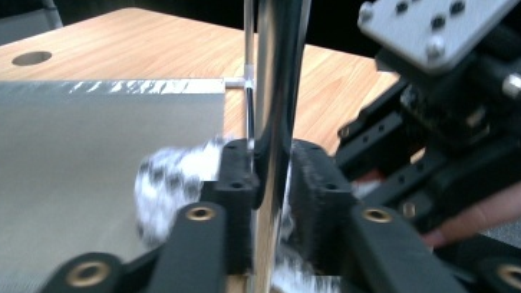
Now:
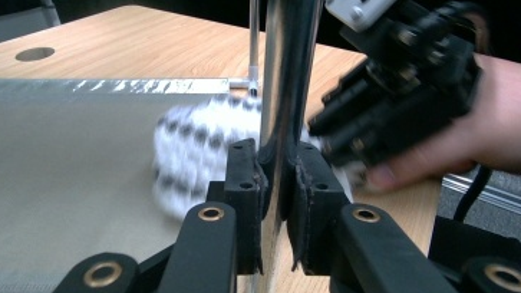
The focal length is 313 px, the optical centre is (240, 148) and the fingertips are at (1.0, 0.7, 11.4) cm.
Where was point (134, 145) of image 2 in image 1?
[132, 146]
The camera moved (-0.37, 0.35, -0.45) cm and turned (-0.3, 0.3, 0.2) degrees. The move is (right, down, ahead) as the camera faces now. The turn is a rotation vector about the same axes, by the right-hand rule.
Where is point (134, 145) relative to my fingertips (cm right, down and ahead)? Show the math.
Match in image 1: (132, 146)
Lens distortion: small
Corrected for the turn = (132, 146) rotated by (0.3, -0.3, -0.2) degrees = (130, 145)
Disparity in x = 130 - 134 = -4 px, too small to triangulate
Estimated depth ~ 27.9 cm
Right of the camera = (x - centre x) * depth / focal length = (134 - 240) * 27.9 / 313 = -9.4 cm
Down from the camera = (y - centre y) * depth / focal length = (145 - 148) * 27.9 / 313 = -0.3 cm
From the fingertips = (right, down, depth) - fingertips = (-9.4, -0.3, 27.9) - (1.0, 0.7, 11.4) = (-10.4, -1.0, 16.5) cm
Between the fingers? no
